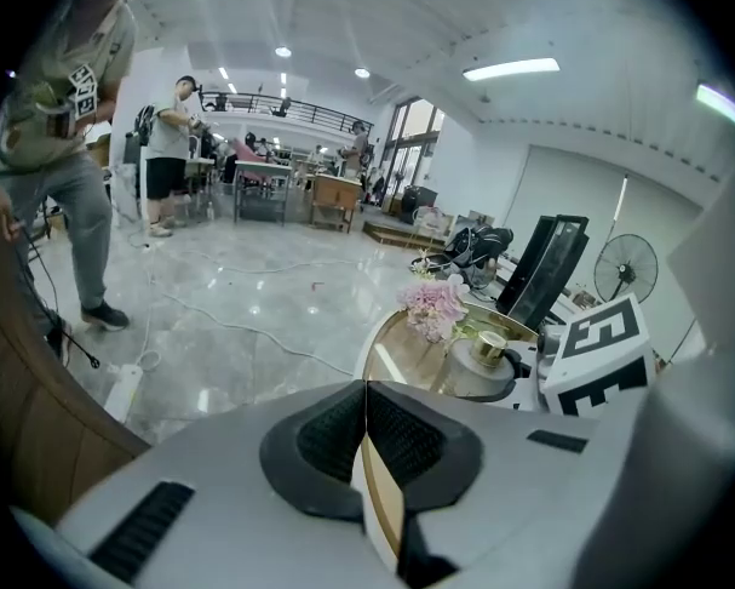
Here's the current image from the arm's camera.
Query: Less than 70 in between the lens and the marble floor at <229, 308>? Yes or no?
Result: Yes
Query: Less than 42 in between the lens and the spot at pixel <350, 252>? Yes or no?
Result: No
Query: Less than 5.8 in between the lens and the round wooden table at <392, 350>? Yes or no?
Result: No
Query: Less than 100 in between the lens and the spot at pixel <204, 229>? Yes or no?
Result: Yes
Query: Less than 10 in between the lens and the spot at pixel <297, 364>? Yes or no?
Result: No
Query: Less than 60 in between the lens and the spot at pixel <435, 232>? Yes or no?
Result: No
